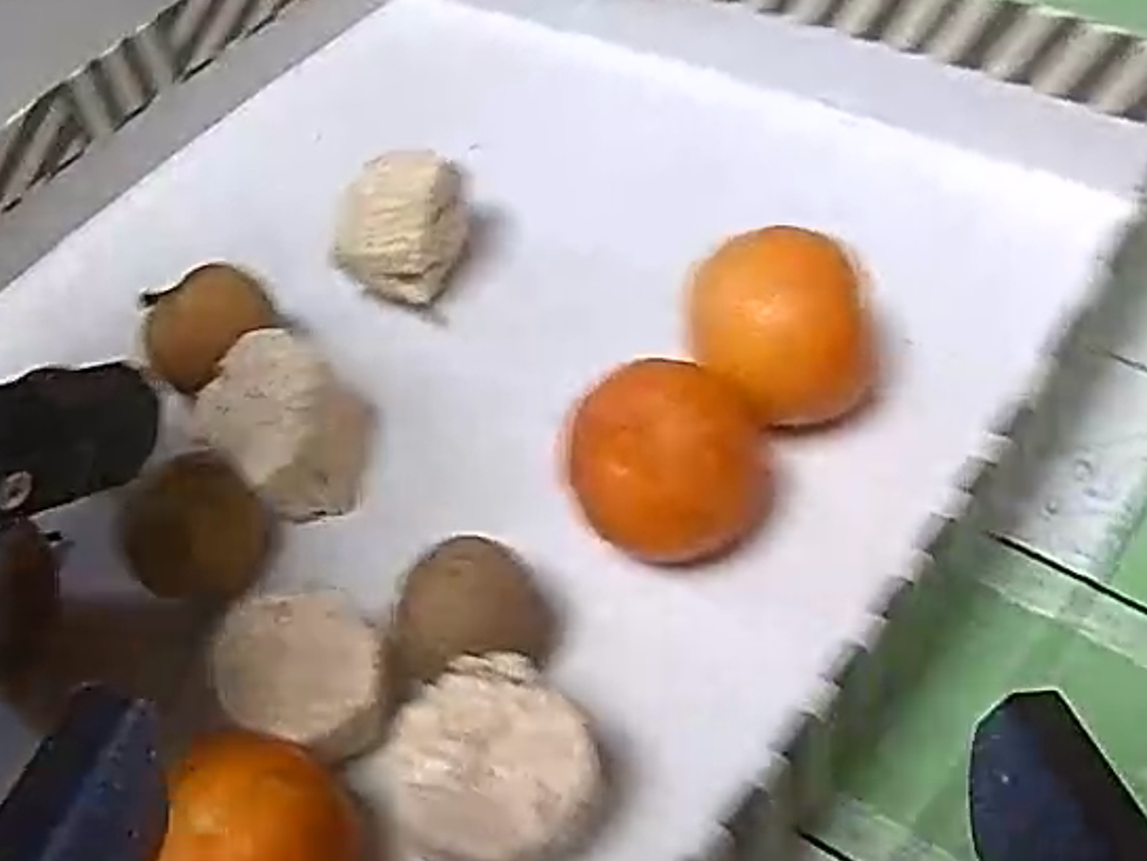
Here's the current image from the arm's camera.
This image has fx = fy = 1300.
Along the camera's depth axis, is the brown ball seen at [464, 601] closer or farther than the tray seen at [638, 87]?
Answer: closer
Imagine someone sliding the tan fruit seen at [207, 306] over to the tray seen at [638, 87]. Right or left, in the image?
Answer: right
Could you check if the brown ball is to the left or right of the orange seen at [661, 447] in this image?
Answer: left
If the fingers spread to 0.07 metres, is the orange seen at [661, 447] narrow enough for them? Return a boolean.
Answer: true
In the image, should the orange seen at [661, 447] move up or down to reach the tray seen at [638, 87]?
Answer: up
